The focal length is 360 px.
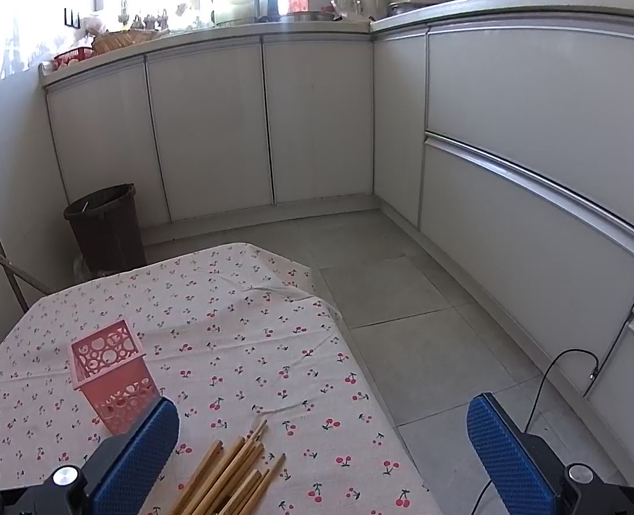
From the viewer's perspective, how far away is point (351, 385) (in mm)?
370

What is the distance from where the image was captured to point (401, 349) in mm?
777

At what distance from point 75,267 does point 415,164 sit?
3.746ft

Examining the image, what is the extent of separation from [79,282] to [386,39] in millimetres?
1294

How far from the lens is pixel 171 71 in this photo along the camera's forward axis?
1.035 meters

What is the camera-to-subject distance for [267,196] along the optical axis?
1.351 meters

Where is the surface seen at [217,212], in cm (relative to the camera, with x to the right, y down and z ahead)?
(-37.7, -17.7, 132.8)

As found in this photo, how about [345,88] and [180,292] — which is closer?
[180,292]

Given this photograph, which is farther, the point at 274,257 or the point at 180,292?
the point at 274,257

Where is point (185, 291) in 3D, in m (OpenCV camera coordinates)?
(-0.209, 0.050, 0.539)

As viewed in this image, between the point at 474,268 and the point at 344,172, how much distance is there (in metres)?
0.700

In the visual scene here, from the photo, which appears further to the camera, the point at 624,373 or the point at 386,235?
the point at 386,235

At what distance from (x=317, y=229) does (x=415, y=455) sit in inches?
37.60

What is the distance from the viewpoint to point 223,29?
39.58 inches

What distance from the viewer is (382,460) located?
28.4cm

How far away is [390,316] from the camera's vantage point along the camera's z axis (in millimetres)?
884

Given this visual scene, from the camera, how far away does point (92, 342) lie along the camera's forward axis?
0.311 metres

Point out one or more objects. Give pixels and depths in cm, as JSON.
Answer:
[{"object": "grey tiled floor", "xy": [415, 324], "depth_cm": 85.3}]
